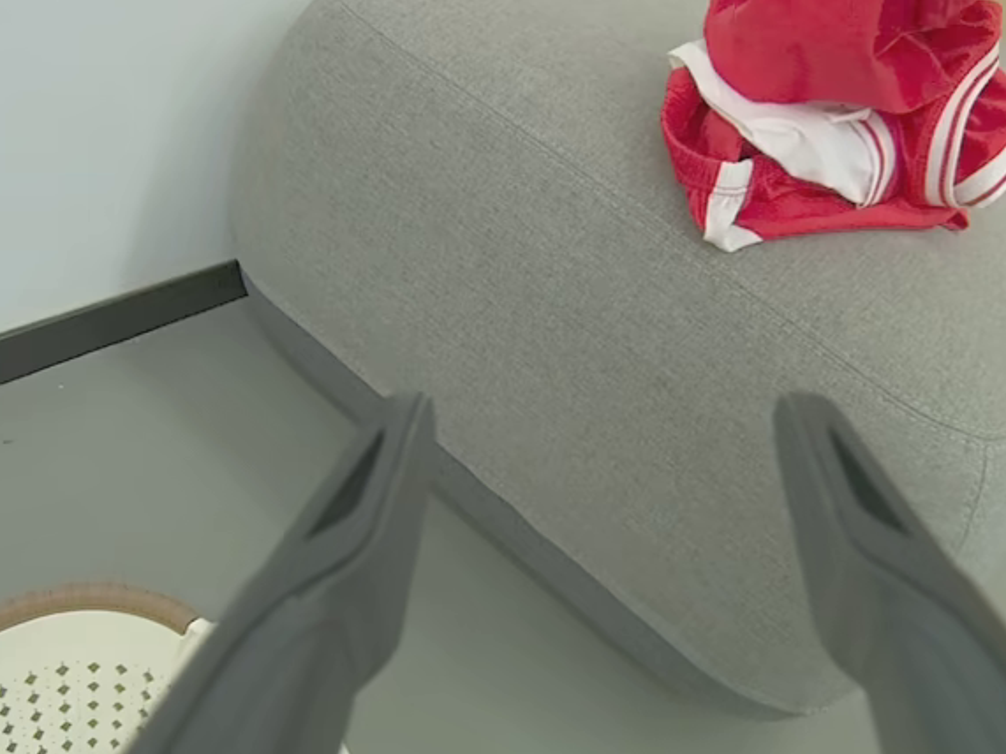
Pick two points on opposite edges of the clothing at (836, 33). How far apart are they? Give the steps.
Actual span ≈ 17.8 cm
Edge pixels: (676, 49), (999, 17)
Span in the image = √((999 − 676)² + (49 − 17)²) = 325 px
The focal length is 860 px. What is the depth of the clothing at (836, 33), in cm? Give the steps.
Depth = focal length × actual span / span in the image = 860 × 17.8 / 325 = 47.1 cm
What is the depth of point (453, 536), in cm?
63.4
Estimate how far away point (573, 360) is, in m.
0.480
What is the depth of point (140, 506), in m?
0.561
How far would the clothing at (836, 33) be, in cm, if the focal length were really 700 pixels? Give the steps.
Depth = focal length × actual span / span in the image = 700 × 17.8 / 325 = 38.3 cm
